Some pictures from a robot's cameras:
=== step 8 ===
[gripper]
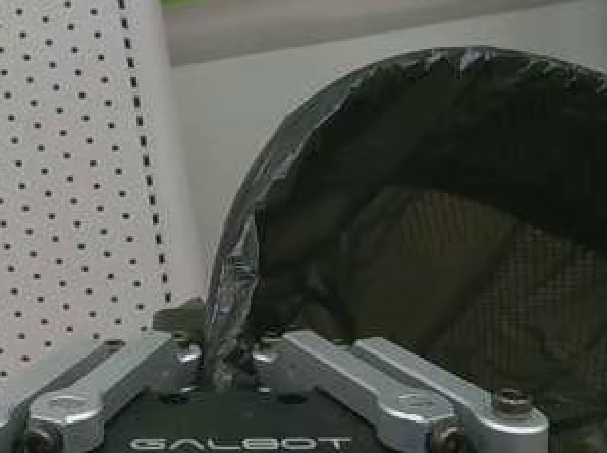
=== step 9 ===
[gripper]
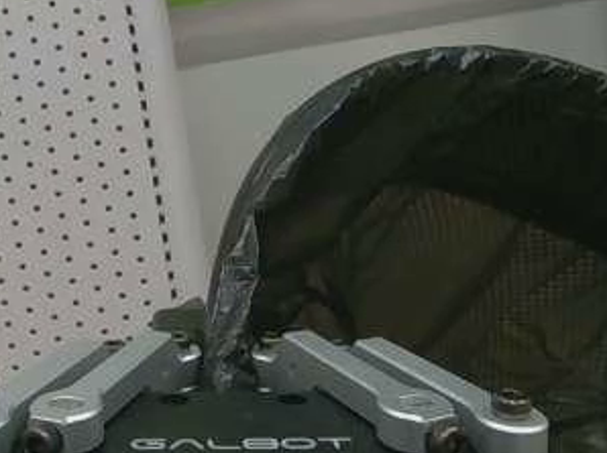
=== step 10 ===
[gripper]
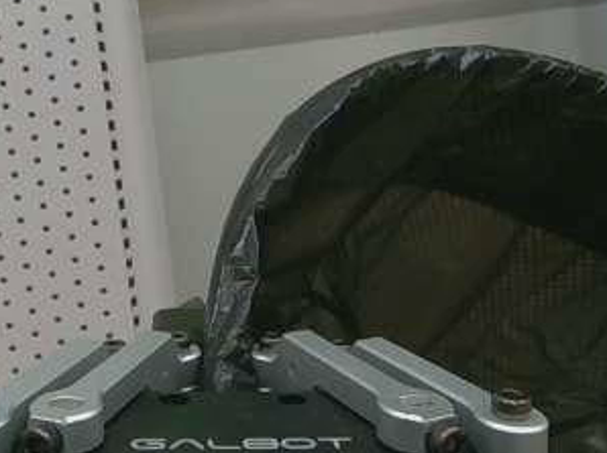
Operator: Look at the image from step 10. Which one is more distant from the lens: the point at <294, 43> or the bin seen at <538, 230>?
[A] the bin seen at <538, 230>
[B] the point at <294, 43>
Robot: [B]
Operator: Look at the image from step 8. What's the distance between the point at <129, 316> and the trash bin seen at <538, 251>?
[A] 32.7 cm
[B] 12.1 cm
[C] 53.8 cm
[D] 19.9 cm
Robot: [A]
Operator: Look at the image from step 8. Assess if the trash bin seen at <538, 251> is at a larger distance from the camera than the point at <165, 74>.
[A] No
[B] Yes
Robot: [A]
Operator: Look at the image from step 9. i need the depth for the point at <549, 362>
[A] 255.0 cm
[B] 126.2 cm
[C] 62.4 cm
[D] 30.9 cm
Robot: [D]
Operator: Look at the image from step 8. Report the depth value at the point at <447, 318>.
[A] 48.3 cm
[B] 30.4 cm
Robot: [B]
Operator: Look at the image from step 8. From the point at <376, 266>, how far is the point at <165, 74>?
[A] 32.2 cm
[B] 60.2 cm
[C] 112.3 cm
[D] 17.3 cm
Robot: [A]
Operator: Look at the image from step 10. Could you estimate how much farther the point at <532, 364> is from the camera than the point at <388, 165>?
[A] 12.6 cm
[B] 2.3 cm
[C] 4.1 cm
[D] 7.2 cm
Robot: [C]
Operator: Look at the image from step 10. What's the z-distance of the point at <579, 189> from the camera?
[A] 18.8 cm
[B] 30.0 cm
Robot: [B]
